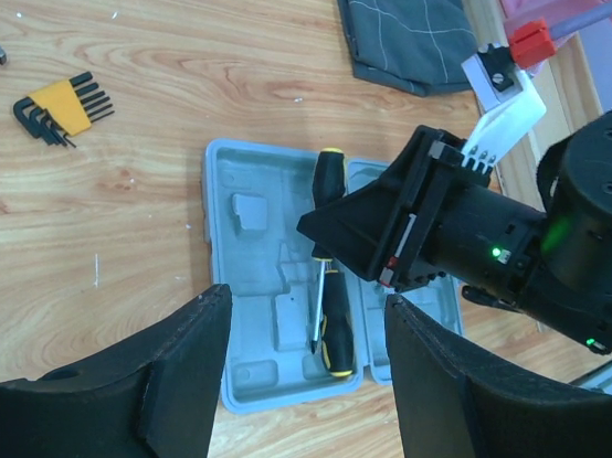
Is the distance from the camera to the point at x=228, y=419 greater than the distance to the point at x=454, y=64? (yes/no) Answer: no
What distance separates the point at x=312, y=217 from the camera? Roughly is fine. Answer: about 313mm
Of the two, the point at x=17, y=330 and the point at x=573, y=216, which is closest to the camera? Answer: the point at x=573, y=216
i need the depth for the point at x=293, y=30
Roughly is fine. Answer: about 433mm
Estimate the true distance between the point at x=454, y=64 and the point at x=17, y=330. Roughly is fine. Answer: about 494mm
